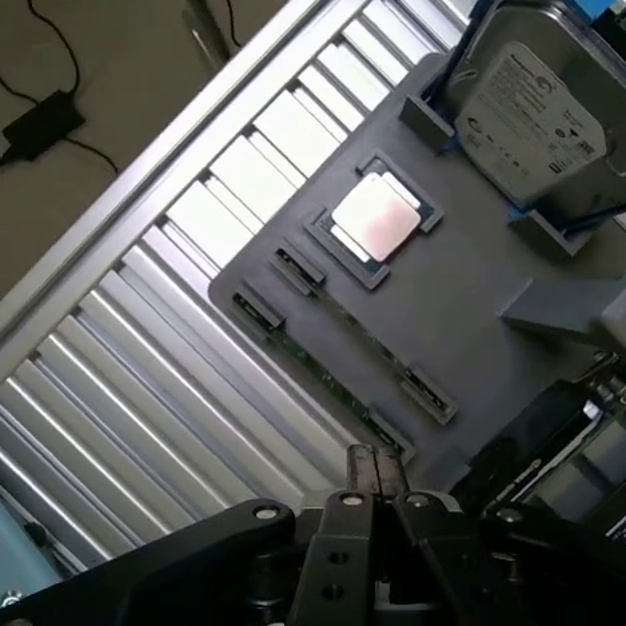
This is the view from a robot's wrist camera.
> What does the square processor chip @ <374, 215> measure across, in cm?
4.3 cm.
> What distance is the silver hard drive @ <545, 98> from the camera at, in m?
0.213 m.
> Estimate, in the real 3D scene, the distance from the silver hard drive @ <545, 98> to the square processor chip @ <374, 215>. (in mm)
118 mm.
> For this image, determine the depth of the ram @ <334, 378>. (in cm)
32.5 cm.
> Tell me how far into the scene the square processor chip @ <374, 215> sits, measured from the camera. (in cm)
30.9 cm.
